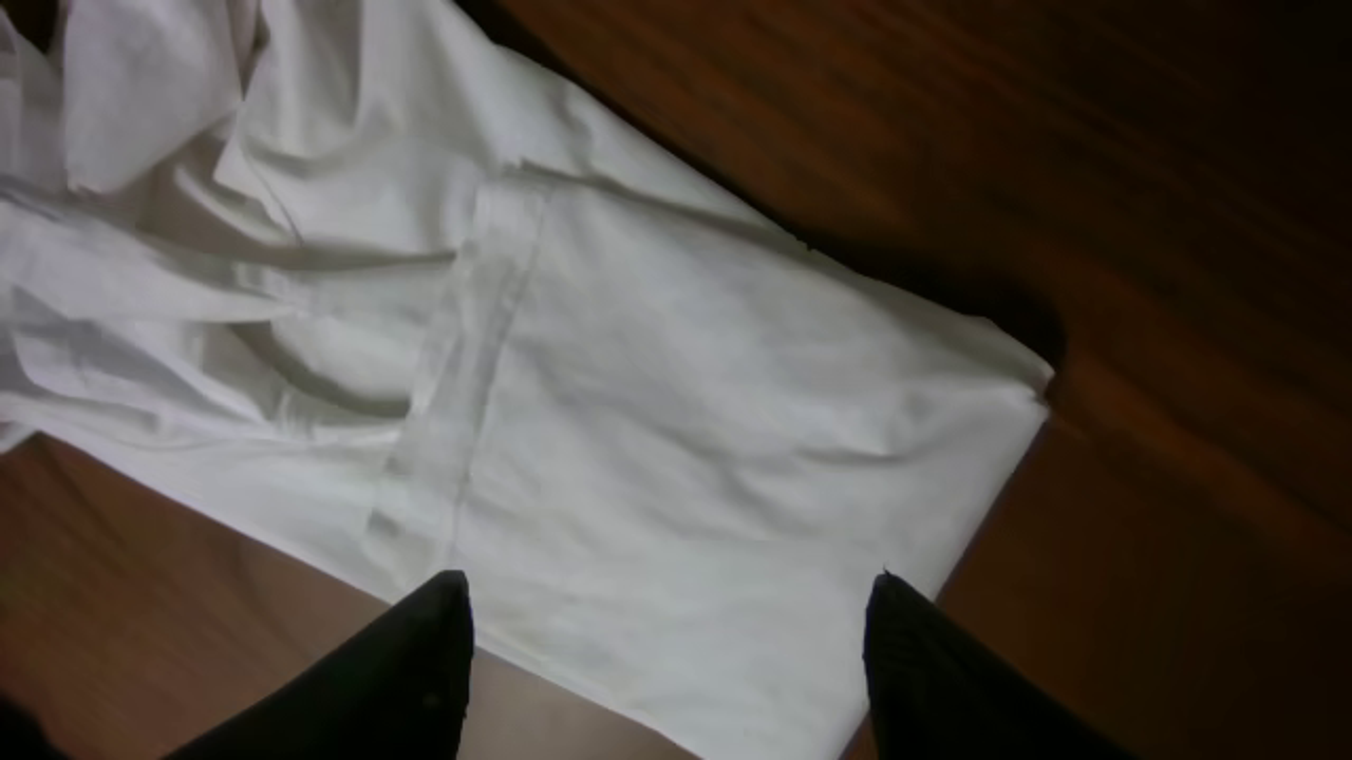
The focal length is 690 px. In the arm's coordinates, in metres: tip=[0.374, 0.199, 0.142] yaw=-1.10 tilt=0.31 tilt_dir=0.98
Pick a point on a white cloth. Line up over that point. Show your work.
White cloth: pixel (448, 345)
Spot straight below the gripper: (738, 411)
Gap right in the image ≈ -0.108 m
Gap up in the image ≈ 0.021 m
Image right, in the arm's axes = (cos(yaw), sin(yaw)) = (cos(-1.10), sin(-1.10)) = (0.454, -0.891)
Image up, in the arm's axes = (-sin(yaw), cos(yaw)) = (0.891, 0.454)
Move = gap right * image right + gap up * image up = -0.108 * (0.454, -0.891) + 0.021 * (0.891, 0.454) = (-0.030, 0.106) m
Target = tip + move = (0.374, 0.199) + (-0.030, 0.106) = (0.344, 0.305) m
Length of the move = sqrt((-0.030)^2 + 0.106^2) = 0.110 m
Lined up before the move (within 0.02 m)? 0.110 >= 0.02, so no
